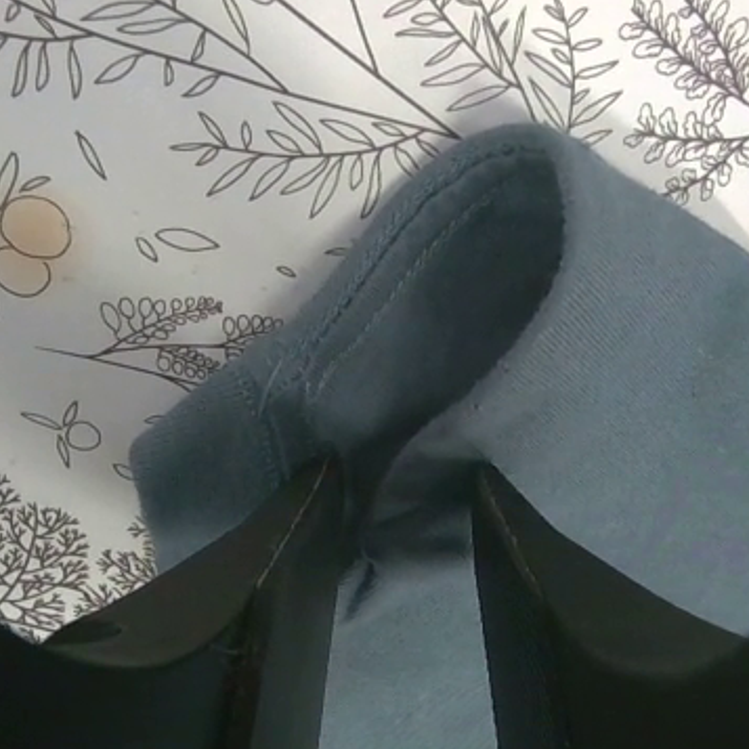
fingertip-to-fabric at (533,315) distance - 0.038 metres
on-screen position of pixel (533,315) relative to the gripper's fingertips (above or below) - above
